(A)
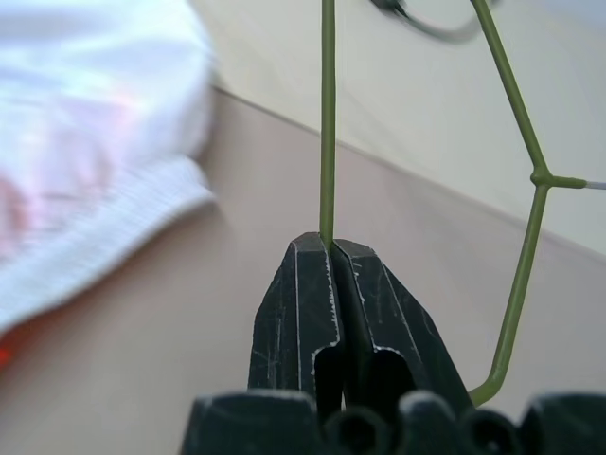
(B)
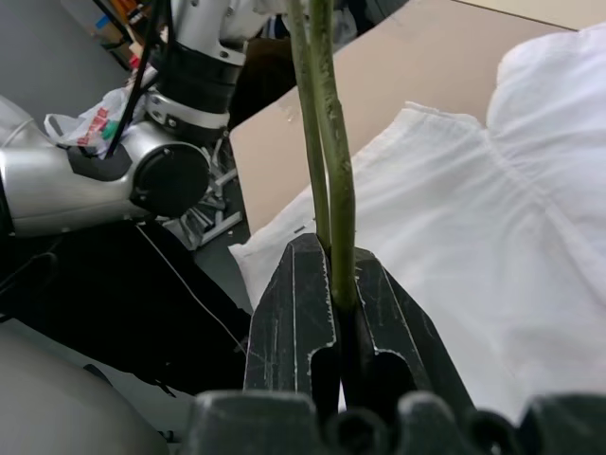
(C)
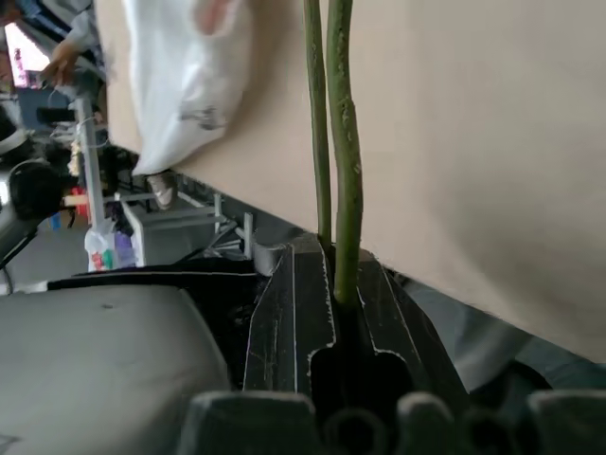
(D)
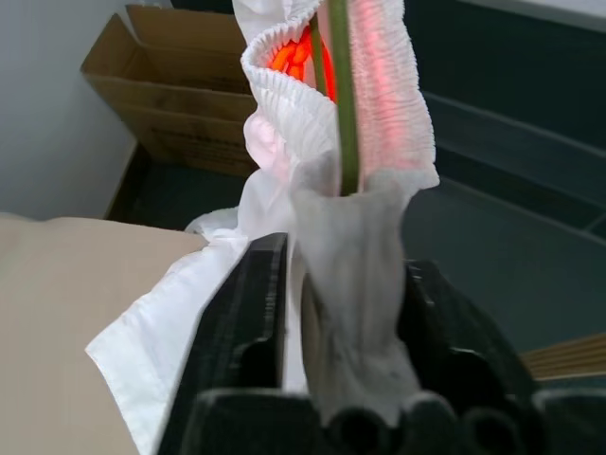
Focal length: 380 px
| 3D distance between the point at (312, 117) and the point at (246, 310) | 0.06 m |
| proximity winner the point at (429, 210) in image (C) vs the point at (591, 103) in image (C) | the point at (591, 103) in image (C) |
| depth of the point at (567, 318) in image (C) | 0.09 m |
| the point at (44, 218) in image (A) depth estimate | 0.18 m |
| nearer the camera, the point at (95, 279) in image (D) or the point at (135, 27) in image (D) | the point at (95, 279) in image (D) |
